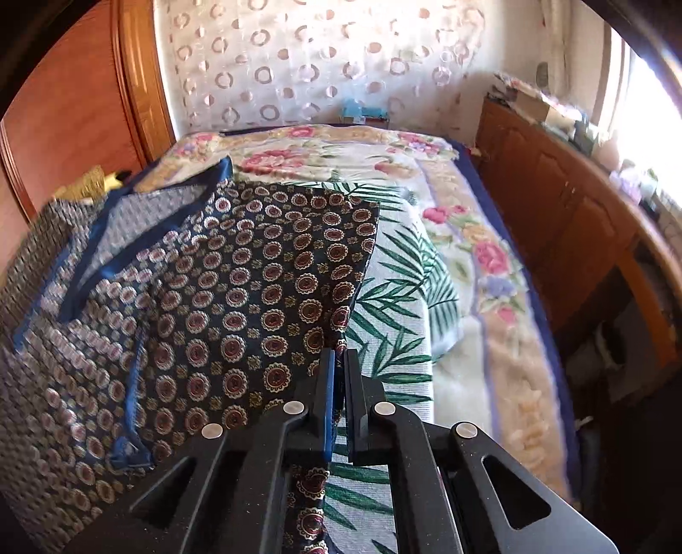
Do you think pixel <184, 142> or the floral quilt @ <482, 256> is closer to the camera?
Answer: the floral quilt @ <482, 256>
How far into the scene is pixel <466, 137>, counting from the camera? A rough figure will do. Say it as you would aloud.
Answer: one hundred forty-six centimetres
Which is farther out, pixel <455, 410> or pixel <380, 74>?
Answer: pixel <380, 74>
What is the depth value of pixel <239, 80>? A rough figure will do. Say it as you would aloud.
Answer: one hundred twenty-seven centimetres
